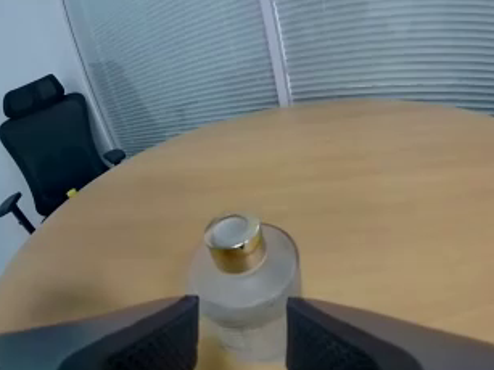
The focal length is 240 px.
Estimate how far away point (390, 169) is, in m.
0.315
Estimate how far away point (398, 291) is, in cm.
16.4
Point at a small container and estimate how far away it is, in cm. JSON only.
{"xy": [245, 271], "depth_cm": 12.0}
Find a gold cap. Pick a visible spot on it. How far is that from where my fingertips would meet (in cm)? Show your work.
Where the fingertips would meet: at (225, 290), depth ≈ 10.7 cm
Gold cap: at (234, 242), depth ≈ 11.7 cm
Ahead = object depth − fingertip depth = 11.7 − 10.7 = 1.0 cm
Right of the fingertips ≈ 0.4 cm
Down from the fingertips ≈ -2.1 cm
Total distance = √(ahead² + right² + down²) = √(1.0² + 0.4² + (-2.1)²) = 2.4 cm
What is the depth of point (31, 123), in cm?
106.2
